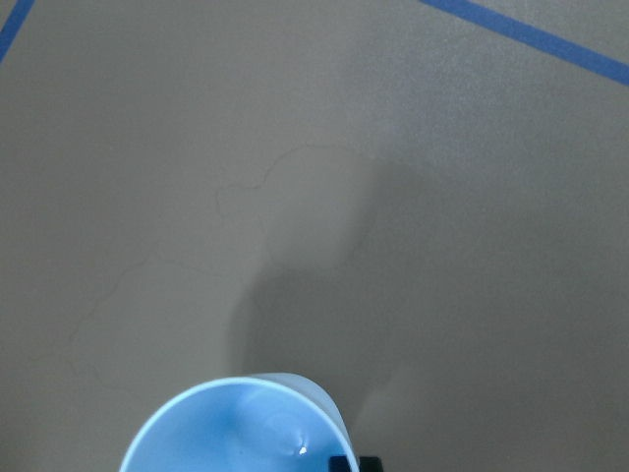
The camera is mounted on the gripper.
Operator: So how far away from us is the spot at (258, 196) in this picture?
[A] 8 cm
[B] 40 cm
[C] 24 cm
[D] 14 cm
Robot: [C]
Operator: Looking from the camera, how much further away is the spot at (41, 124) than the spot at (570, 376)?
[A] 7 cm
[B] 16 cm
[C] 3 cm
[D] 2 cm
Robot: [C]
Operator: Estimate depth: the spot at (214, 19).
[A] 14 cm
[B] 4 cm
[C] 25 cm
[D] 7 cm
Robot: [C]
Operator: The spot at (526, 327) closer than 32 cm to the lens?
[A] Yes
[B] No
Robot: [A]
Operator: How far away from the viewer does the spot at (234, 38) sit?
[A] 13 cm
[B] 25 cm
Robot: [B]
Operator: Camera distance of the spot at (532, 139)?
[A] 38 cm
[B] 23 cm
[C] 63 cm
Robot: [B]
